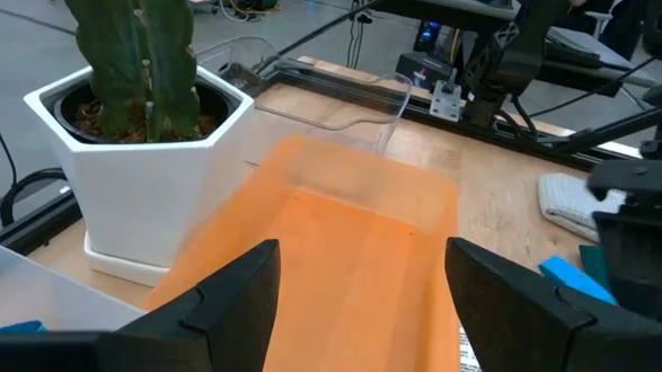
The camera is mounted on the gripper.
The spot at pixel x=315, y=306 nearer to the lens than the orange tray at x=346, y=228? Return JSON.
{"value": true}
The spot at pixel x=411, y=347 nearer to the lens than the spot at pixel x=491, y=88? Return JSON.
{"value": true}
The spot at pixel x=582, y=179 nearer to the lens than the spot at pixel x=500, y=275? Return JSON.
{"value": false}
